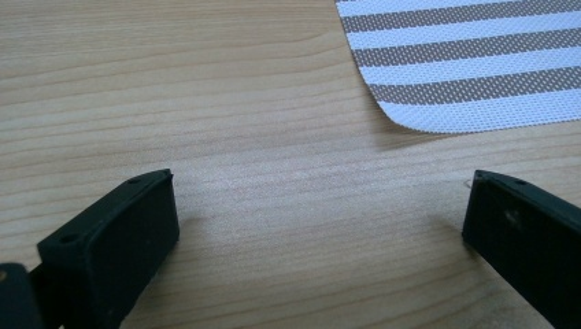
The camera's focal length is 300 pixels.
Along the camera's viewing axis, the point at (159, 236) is eight centimetres out.
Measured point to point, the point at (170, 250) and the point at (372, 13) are fourteen centimetres apart.
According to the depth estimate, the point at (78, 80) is thirteen centimetres from the camera.
